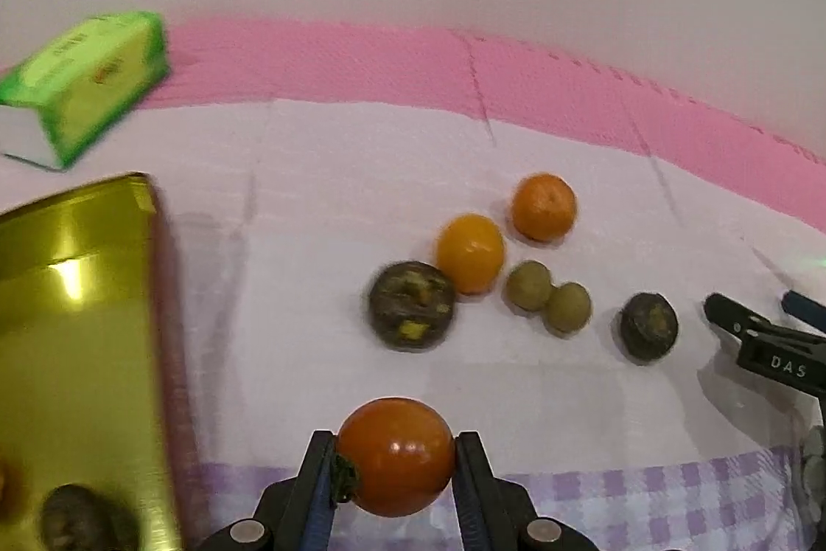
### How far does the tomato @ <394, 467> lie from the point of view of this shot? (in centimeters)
10.4 cm

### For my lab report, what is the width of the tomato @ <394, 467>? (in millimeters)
25 mm

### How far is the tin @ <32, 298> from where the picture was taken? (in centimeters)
19.0 cm

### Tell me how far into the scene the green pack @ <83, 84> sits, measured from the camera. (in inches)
8.6 in

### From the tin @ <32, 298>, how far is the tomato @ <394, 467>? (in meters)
0.222 m

